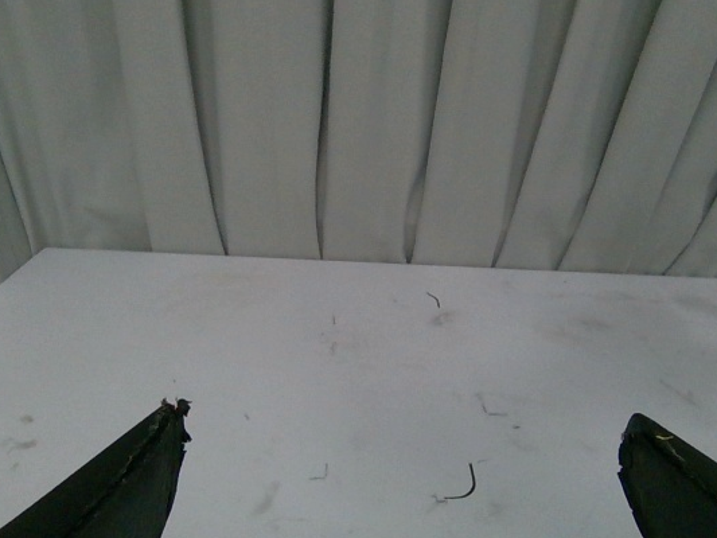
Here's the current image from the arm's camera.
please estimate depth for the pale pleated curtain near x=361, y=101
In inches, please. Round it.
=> 23 in or so.
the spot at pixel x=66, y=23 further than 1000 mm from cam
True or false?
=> false
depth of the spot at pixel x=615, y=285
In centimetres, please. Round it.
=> Approximately 68 cm.
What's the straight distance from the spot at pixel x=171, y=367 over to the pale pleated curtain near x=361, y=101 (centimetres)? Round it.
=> Around 33 cm.
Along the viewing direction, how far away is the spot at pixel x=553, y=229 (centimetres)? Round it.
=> Roughly 67 cm from the viewpoint.
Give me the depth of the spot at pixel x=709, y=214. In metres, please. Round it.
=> It's about 0.65 m away.
